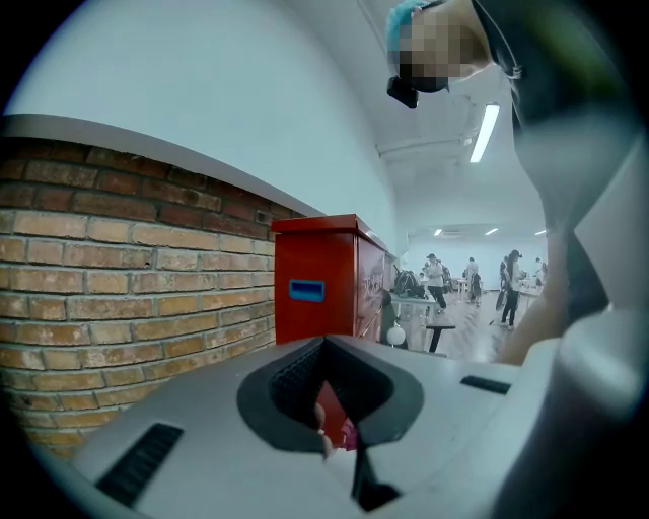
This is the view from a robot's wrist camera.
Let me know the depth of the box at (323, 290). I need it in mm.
The distance from the camera to the box at (323, 290) is 264 millimetres.
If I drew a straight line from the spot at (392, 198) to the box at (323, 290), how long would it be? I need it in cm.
The distance from the spot at (392, 198) to the box at (323, 290) is 297.9 centimetres.
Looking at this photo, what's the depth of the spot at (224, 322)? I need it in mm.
The camera sees the spot at (224, 322) at a depth of 414 millimetres.
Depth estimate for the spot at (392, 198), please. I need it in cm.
The camera sees the spot at (392, 198) at a depth of 264.6 centimetres.
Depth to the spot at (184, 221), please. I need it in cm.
From where the picture was taken, the spot at (184, 221) is about 32.2 centimetres away.
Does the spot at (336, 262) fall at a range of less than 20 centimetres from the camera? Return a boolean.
False
